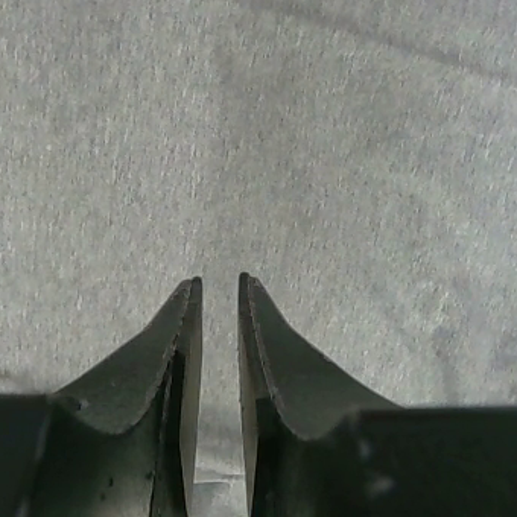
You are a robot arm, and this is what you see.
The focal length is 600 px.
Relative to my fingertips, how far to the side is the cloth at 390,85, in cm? 8.3 to the right
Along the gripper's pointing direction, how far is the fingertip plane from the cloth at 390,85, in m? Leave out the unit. 0.155
